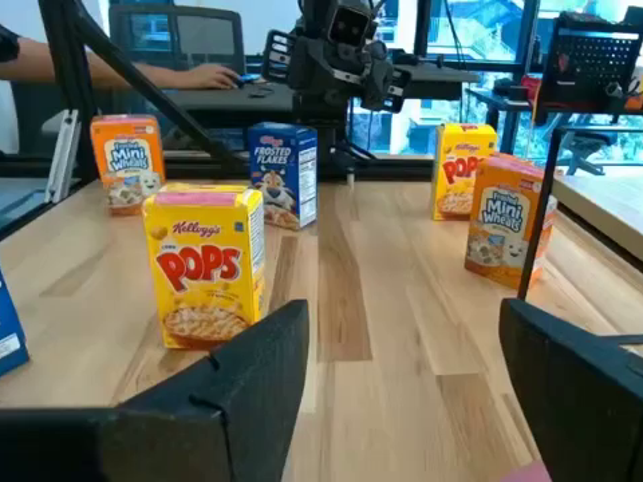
pixel (x=133, y=308) distance to camera	0.410 m
more distant of pixel (x=198, y=230) / pixel (x=20, y=307)	pixel (x=20, y=307)
Euclidean distance pixel (x=20, y=307) to pixel (x=133, y=308)	0.097 m
pixel (x=180, y=292) distance from pixel (x=460, y=263)	0.298 m
pixel (x=180, y=292) observed depth	0.333 m
distance from camera to pixel (x=460, y=263)	0.478 m
pixel (x=15, y=93) camera distance	3.306 m
